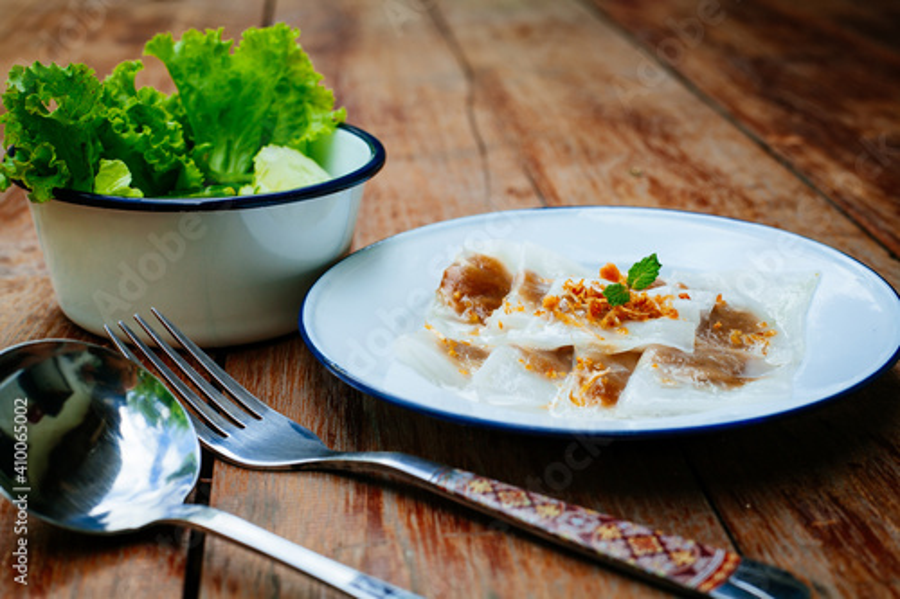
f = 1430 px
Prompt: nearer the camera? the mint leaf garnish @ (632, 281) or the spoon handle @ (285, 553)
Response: The mint leaf garnish @ (632, 281) and the spoon handle @ (285, 553) differ in depth, and the closer of them is the spoon handle.

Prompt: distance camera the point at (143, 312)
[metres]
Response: The distance between the lens and the point at (143, 312) is 0.512m.

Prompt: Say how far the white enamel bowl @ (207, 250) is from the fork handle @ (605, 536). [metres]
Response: A straight line from the white enamel bowl @ (207, 250) to the fork handle @ (605, 536) would be 0.187m long.

